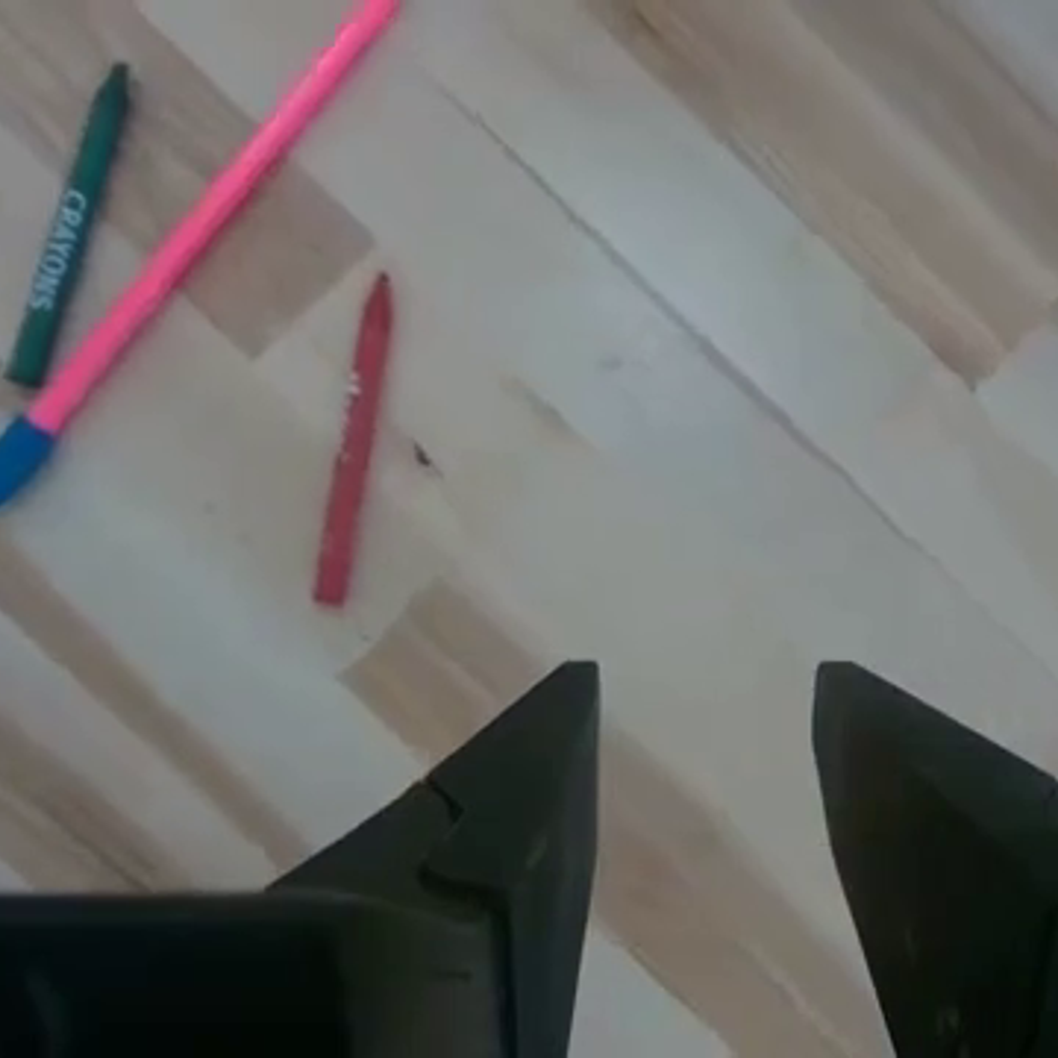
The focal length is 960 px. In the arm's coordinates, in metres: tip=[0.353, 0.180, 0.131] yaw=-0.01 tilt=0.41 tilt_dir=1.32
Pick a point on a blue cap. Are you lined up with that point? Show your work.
Blue cap: at (10, 462)
Spot straight below the gripper: (602, 623)
Gap right in the image ≈ -0.147 m
Gap up in the image ≈ 0.042 m
Image right, in the arm's axes = (cos(yaw), sin(yaw)) = (cos(-0.01), sin(-0.01)) = (1.000, -0.010)
Image up, in the arm's axes = (-sin(yaw), cos(yaw)) = (0.010, 1.000)
Move = gap right × image right + gap up × image up = -0.147 × (1.000, -0.010) + 0.042 × (0.010, 1.000) = (-0.147, 0.043) m
New position = tip + move = (0.353, 0.180) + (-0.147, 0.043) = (0.206, 0.223) m
Distance to move = √((-0.147)² + 0.043²) = 0.153 m
Lined up (within 0.02 m)? 0.153 ≥ 0.02, so no
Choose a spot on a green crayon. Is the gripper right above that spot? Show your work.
Green crayon: at (66, 227)
Spot straight below the gripper: (602, 623)
Gap right in the image ≈ -0.137 m
Gap up in the image ≈ 0.102 m
Image right, in the arm's axes = (cos(yaw), sin(yaw)) = (cos(-0.01), sin(-0.01)) = (1.000, -0.010)
Image up, in the arm's axes = (-sin(yaw), cos(yaw)) = (0.010, 1.000)
Move = gap right × image right + gap up × image up = -0.137 × (1.000, -0.010) + 0.102 × (0.010, 1.000) = (-0.136, 0.103) m
New position = tip + move = (0.353, 0.180) + (-0.136, 0.103) = (0.217, 0.283) m
Distance to move = √((-0.136)² + 0.103²) = 0.171 m
Lined up (within 0.02 m)? 0.171 ≥ 0.02, so no
